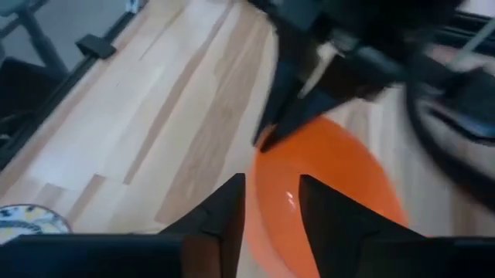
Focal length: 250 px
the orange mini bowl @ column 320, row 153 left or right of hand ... right
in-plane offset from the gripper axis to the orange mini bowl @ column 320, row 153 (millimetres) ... right 44 and down 24
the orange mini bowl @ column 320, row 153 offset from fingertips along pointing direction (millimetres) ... 90
